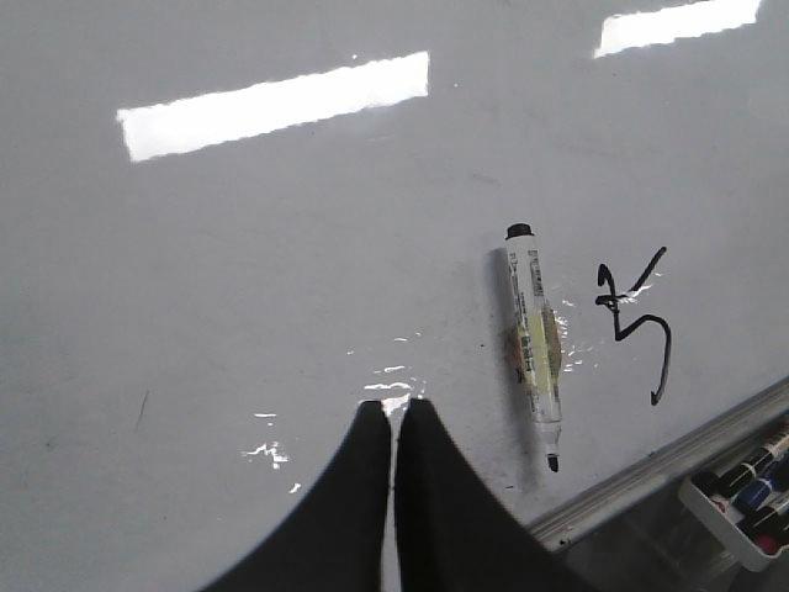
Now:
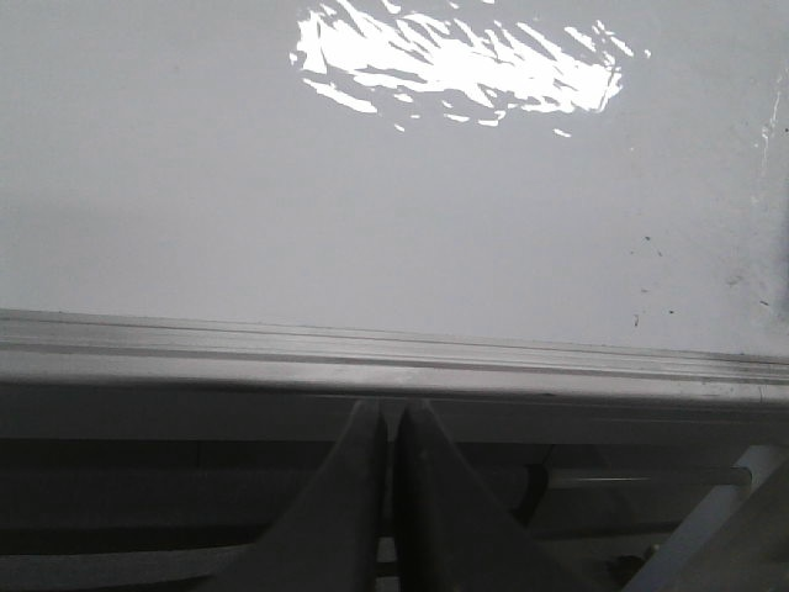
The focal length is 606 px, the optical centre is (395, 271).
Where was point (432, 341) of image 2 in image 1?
out of view
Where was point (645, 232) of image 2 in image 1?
hidden
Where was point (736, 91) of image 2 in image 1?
[439, 334]
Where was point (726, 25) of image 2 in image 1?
[414, 288]
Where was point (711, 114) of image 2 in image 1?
[427, 362]
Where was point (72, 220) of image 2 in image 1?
out of view
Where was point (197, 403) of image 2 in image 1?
out of view
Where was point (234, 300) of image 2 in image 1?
out of view
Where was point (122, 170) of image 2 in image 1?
out of view
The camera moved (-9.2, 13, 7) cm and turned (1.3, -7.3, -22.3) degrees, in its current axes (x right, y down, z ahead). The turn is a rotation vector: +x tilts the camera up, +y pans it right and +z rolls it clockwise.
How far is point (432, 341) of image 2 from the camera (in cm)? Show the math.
Match in image 1: out of view, so can't triangulate
Depth: about 20.5 cm
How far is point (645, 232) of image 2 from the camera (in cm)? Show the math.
Match in image 1: hidden, so can't triangulate
Depth: about 23.4 cm
